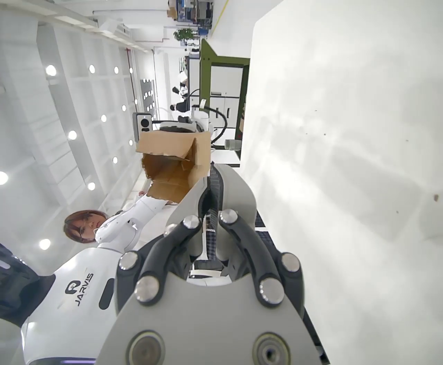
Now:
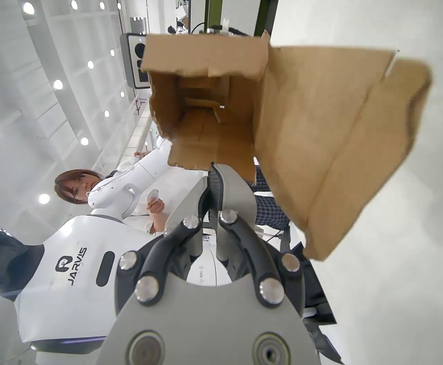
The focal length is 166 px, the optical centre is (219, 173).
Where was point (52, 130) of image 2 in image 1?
[62, 176]
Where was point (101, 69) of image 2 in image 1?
[113, 122]
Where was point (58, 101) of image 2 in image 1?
[71, 149]
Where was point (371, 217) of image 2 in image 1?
[323, 231]
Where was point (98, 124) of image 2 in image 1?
[106, 170]
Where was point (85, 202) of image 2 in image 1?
[90, 240]
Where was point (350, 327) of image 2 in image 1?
[330, 341]
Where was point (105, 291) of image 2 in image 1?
[106, 313]
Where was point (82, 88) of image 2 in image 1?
[95, 138]
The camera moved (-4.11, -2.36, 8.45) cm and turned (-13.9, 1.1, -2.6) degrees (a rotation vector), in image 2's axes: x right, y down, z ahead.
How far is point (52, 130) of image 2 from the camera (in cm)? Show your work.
Same point in image 1: (62, 176)
Lens distortion: too large to triangulate
Estimated depth ~ 327.5 cm
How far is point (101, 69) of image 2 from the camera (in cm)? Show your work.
Same point in image 1: (113, 122)
Lens distortion: too large to triangulate
Estimated depth ~ 439.7 cm
